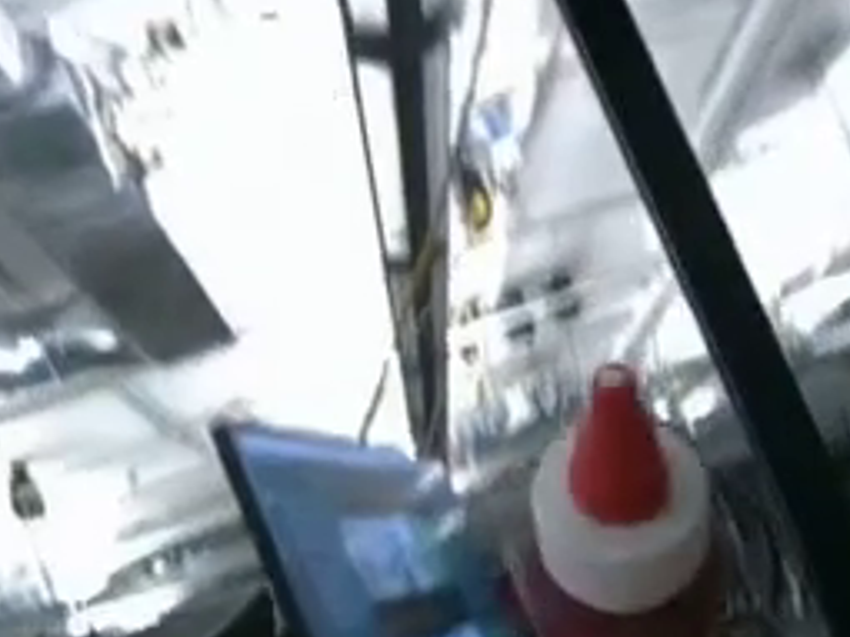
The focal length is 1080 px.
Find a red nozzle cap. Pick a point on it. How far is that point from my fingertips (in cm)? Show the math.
Where the fingertips would meet: pixel (650, 626), depth ≈ 11.0 cm
Red nozzle cap: pixel (618, 458), depth ≈ 15.2 cm
Ahead = object depth - fingertip depth = 15.2 - 11.0 = 4.2 cm
Right of the fingertips ≈ 0.0 cm
Down from the fingertips ≈ -1.6 cm
Total distance = sqrt(ahead^2 + right^2 + down^2) = sqrt(4.2^2 + 0.0^2 + (-1.6)^2) = 4.5 cm
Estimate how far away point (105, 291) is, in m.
3.344
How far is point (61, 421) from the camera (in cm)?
424.6
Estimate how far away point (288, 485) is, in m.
1.006
